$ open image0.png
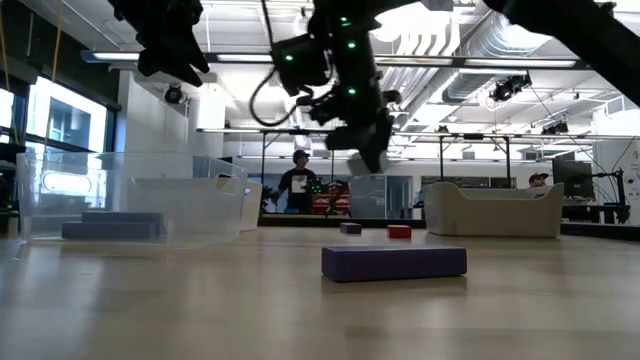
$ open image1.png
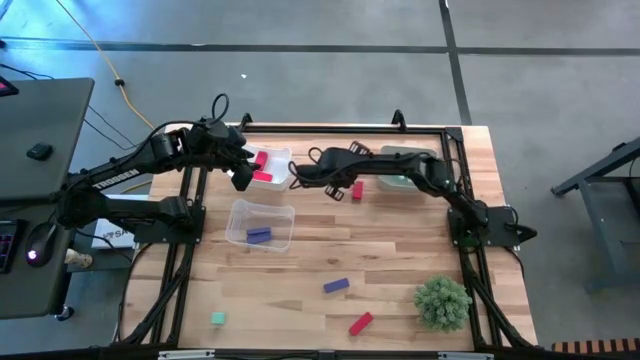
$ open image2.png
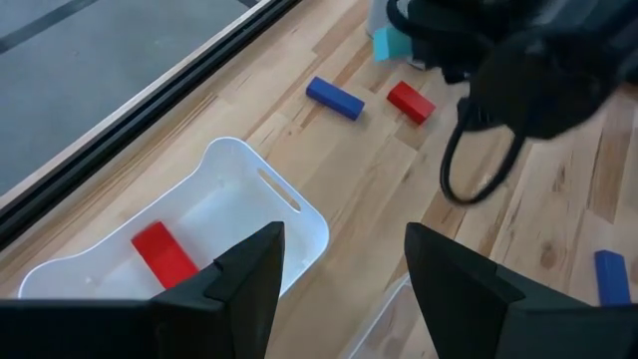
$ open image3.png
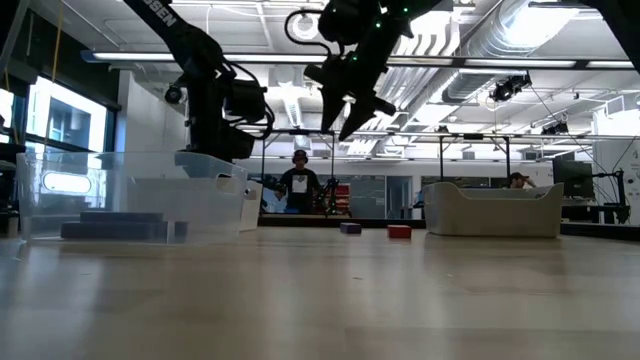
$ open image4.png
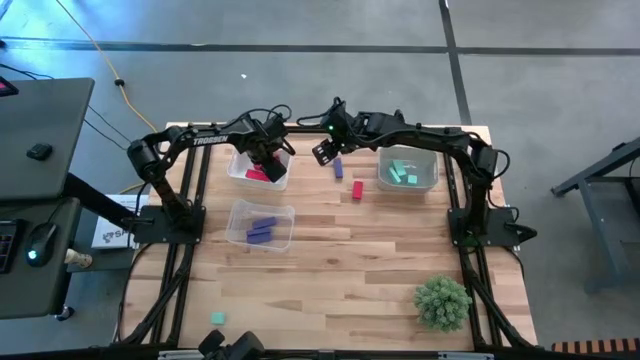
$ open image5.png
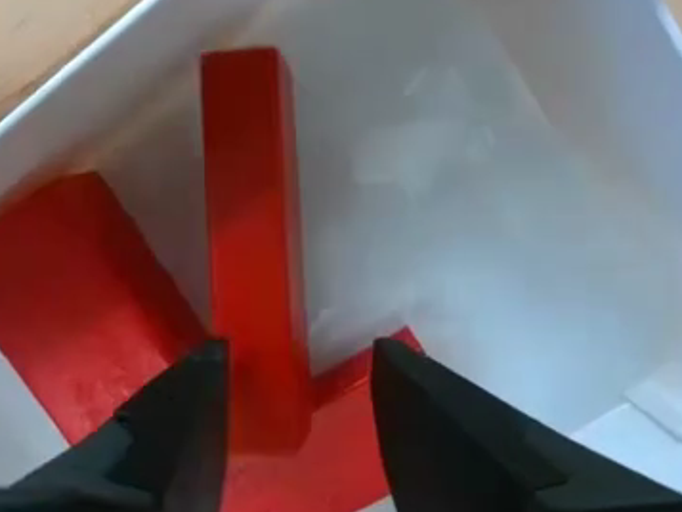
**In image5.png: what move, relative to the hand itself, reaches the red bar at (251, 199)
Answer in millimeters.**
I'd say 11 mm left, 27 mm up and 17 mm forward.

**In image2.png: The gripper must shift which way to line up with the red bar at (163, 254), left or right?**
left

